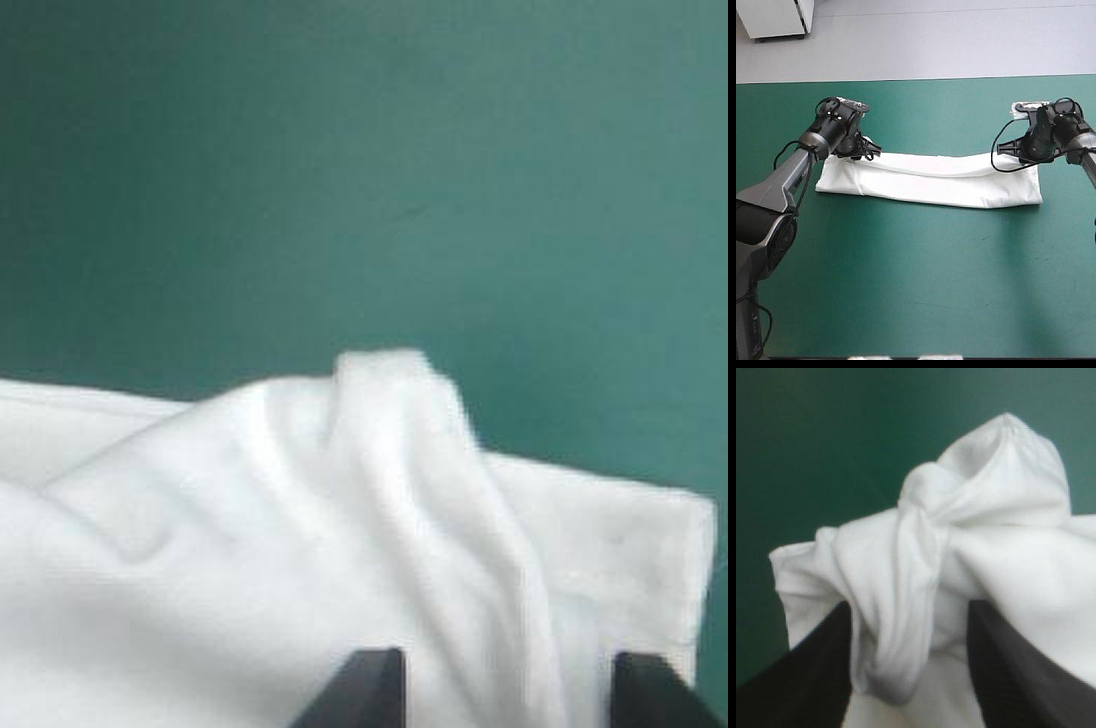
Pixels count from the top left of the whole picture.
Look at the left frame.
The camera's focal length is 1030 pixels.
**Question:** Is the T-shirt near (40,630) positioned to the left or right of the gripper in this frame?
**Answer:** left

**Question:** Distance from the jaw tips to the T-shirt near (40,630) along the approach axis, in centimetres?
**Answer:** 0.6 cm

